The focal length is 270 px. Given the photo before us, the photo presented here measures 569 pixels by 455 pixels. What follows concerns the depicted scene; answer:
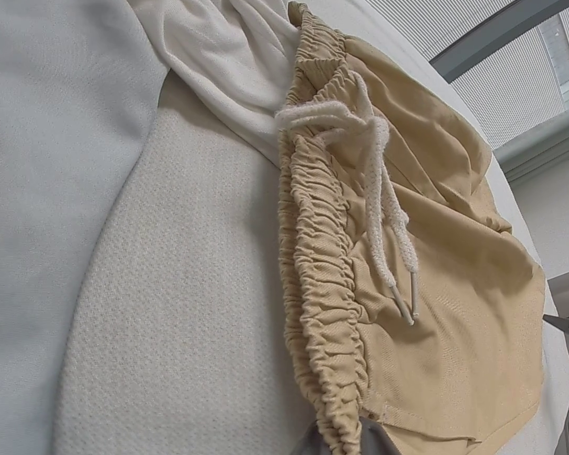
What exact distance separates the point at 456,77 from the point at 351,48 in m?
1.41

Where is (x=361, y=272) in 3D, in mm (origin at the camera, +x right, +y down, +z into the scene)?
(30, 17, 103)

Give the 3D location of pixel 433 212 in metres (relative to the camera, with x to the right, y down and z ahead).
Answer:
(0.104, -0.014, 0.173)

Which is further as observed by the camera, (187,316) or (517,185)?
(517,185)

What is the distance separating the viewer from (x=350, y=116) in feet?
0.37

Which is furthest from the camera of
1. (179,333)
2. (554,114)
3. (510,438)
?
(554,114)

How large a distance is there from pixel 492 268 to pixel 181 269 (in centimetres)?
26.5

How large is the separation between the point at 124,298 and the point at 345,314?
0.07 meters

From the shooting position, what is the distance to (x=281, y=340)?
0.10m

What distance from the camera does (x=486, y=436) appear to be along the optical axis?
4.77 inches

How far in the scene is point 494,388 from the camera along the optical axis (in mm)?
156

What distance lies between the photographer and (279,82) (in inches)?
5.89

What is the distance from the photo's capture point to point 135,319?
0.07 m

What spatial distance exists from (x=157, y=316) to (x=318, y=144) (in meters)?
0.09

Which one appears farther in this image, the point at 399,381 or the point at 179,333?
the point at 399,381

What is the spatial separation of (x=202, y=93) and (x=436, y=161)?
160 mm

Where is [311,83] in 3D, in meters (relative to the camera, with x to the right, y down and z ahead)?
(0.012, -0.077, 0.139)

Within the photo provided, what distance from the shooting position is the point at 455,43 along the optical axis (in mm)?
1080

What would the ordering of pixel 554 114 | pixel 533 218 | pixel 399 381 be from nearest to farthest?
1. pixel 399 381
2. pixel 554 114
3. pixel 533 218

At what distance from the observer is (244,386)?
0.08 metres

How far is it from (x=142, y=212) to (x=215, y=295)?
0.127ft

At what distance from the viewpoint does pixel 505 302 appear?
235 mm

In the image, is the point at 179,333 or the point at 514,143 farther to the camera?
the point at 514,143
